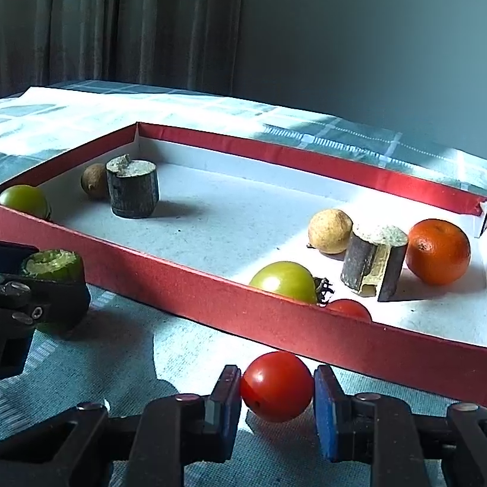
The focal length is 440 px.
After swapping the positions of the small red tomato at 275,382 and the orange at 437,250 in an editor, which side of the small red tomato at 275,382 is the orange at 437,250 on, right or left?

left

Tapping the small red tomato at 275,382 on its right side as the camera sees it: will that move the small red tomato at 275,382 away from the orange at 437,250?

yes

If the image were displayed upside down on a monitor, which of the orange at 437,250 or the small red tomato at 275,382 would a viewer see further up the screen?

the small red tomato

